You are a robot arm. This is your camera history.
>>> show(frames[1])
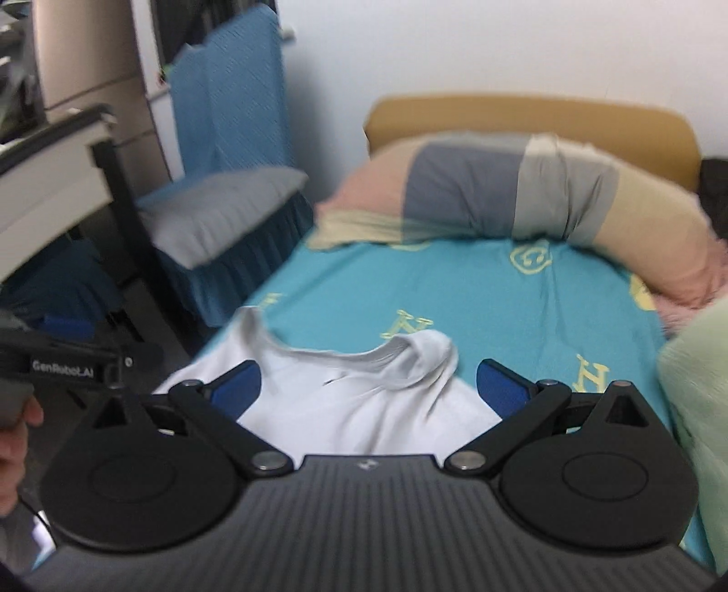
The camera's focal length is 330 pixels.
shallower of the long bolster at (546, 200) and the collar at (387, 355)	the collar
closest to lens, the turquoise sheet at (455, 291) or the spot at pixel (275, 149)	the turquoise sheet at (455, 291)
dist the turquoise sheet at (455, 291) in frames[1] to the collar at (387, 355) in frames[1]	14.9 centimetres
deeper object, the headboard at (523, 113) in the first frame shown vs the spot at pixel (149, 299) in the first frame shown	the spot at pixel (149, 299) in the first frame shown
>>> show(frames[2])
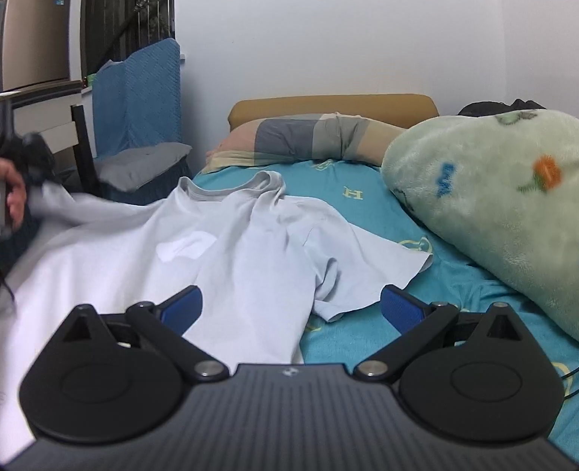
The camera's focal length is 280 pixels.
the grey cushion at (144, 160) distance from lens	88.7 centimetres
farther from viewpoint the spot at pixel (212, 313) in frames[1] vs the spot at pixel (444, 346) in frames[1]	the spot at pixel (212, 313) in frames[1]
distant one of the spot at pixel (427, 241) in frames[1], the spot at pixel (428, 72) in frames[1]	the spot at pixel (428, 72) in frames[1]
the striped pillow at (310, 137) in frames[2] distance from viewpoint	73.5 centimetres
